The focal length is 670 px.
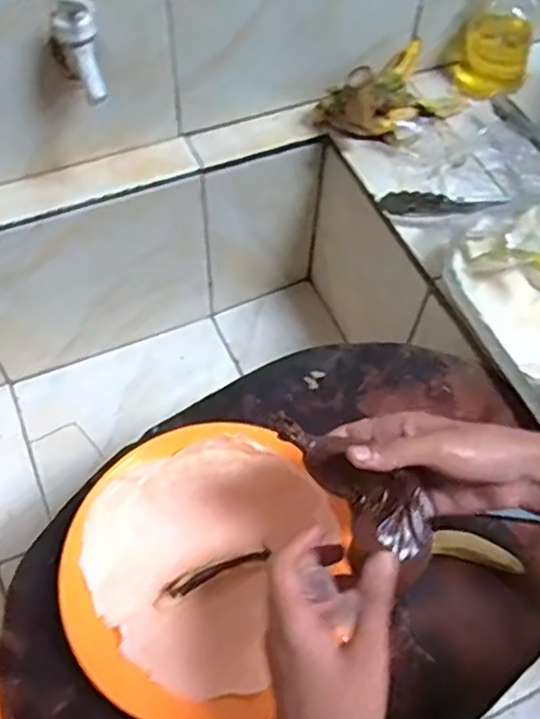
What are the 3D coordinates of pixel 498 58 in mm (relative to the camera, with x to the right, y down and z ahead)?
(275, -363, 804)

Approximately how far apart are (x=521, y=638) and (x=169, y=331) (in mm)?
612

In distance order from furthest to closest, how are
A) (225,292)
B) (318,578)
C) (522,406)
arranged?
(225,292), (522,406), (318,578)

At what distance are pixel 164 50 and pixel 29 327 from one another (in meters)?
0.381

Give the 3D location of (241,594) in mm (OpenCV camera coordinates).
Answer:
(-20, 167, 478)

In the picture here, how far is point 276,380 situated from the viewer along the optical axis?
0.586 m

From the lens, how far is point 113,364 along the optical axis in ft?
3.030

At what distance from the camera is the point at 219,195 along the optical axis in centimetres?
79.3

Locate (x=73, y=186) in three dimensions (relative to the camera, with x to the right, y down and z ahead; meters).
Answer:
(-0.211, -0.186, 0.716)

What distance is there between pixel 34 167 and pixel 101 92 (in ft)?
0.608

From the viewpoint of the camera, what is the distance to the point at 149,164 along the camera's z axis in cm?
73.6

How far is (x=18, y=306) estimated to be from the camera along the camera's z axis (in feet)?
2.666

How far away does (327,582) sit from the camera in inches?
15.36

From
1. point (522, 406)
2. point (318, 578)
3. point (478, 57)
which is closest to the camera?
point (318, 578)

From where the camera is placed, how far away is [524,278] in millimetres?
655

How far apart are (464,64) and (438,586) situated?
0.634 meters

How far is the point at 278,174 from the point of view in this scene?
0.796 m

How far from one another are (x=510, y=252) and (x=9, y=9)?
0.496m

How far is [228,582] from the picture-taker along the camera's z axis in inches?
19.08

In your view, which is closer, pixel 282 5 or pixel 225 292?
pixel 282 5

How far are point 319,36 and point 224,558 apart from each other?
564mm

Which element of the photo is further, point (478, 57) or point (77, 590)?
point (478, 57)

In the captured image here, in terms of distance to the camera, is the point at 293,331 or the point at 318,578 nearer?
the point at 318,578
